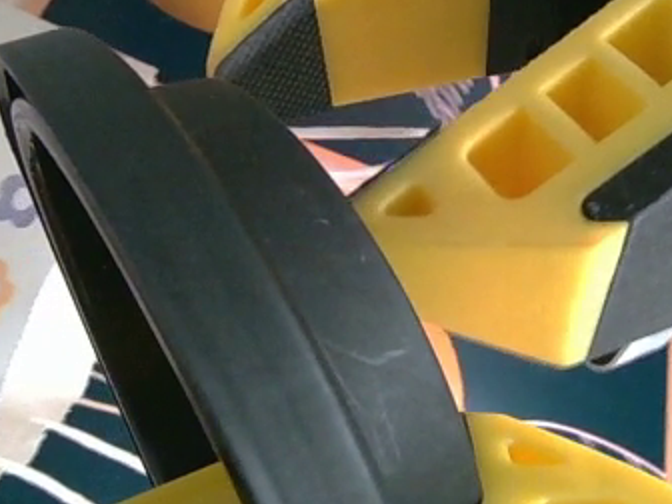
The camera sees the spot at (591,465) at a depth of 0.079 m.
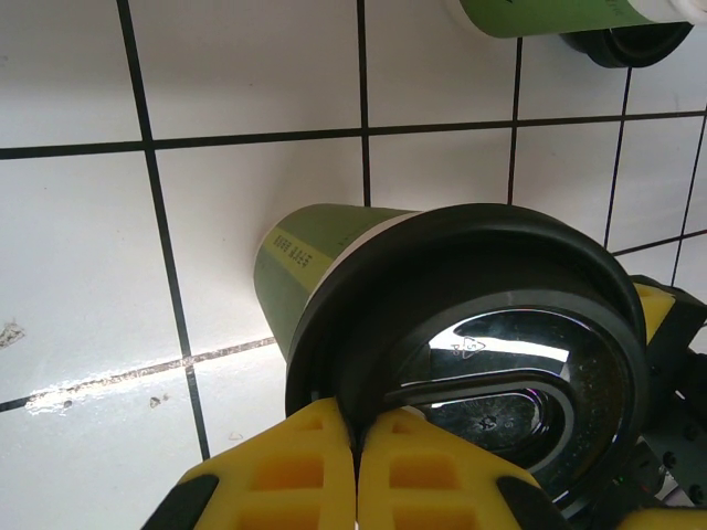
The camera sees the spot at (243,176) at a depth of 0.197 m.
